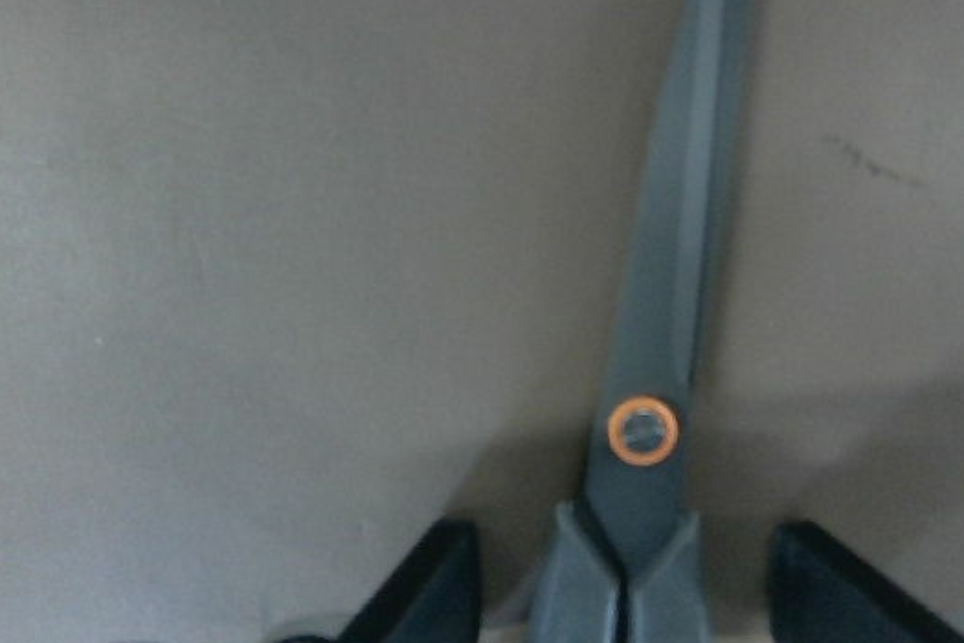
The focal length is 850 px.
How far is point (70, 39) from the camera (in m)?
0.132
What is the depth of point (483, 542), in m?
0.143
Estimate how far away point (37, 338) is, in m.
0.140
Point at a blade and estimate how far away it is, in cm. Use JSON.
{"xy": [632, 500], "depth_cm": 13.4}
